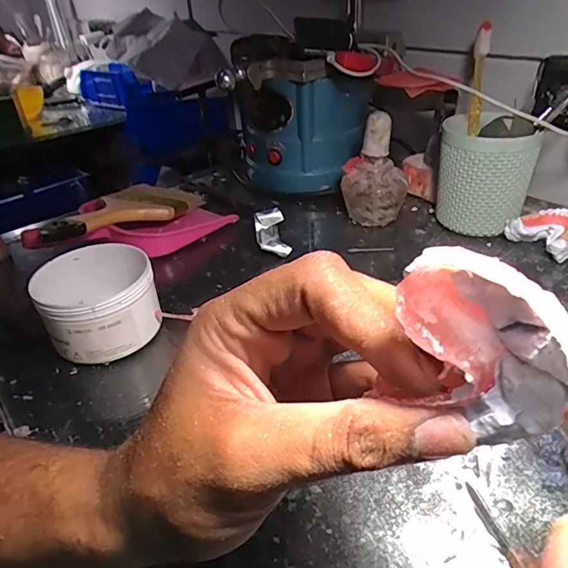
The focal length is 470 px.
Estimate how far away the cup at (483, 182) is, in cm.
50.7
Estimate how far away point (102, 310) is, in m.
0.36
